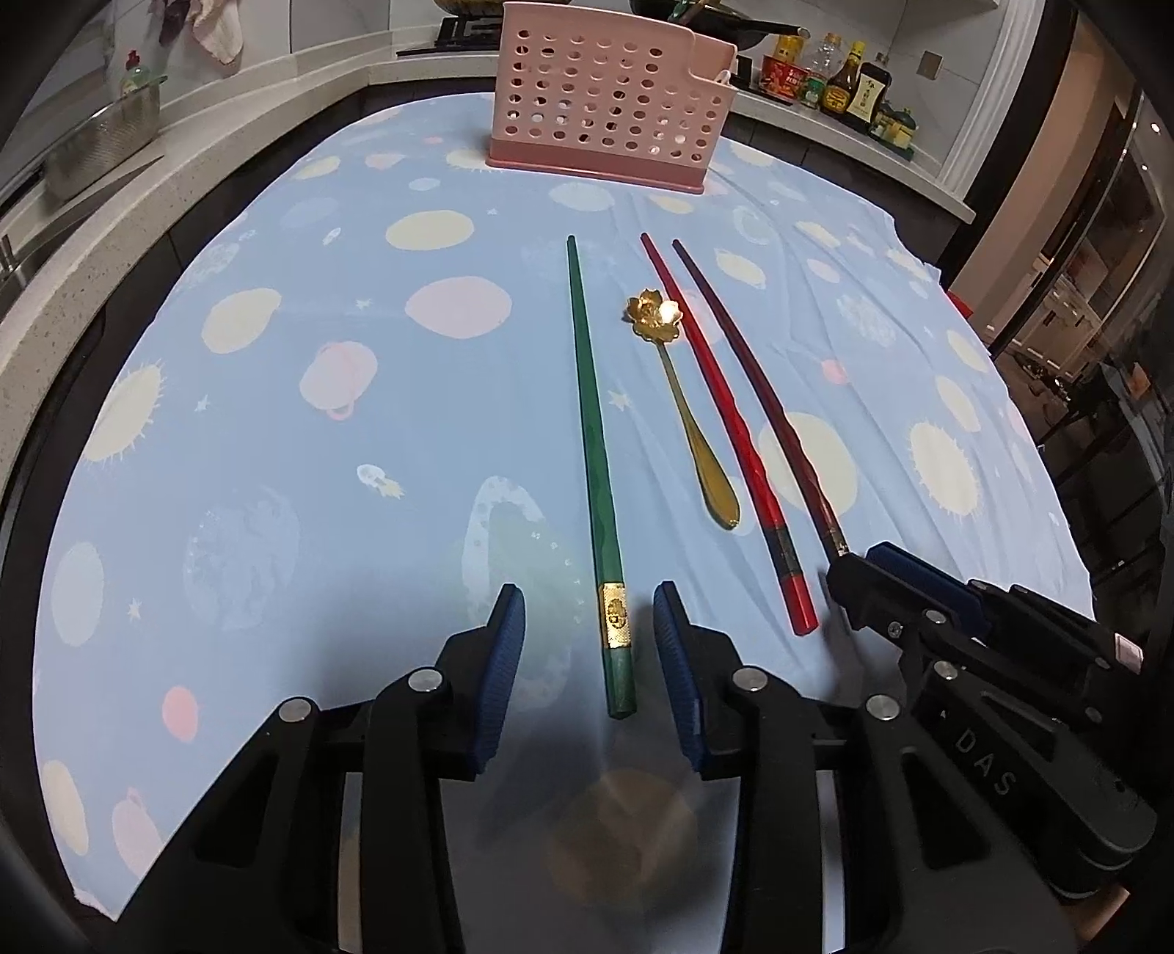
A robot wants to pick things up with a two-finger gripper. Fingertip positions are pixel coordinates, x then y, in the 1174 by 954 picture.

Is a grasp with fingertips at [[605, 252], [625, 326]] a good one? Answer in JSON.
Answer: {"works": false, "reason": "slips"}

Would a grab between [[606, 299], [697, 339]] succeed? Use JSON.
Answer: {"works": true}

